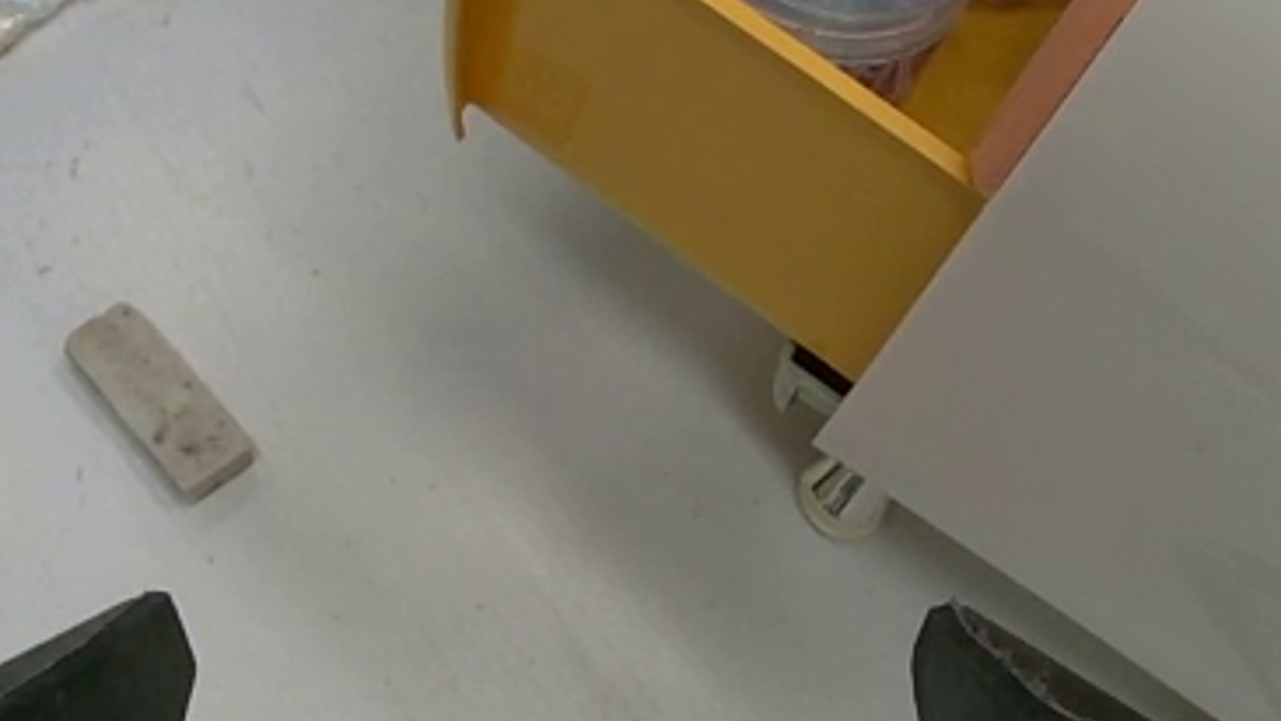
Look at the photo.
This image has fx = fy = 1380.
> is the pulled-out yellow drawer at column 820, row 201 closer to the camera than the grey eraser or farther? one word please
closer
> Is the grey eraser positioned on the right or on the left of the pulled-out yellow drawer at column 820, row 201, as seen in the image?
left
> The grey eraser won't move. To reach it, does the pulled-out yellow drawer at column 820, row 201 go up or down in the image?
down
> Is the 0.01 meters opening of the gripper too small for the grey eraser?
Yep
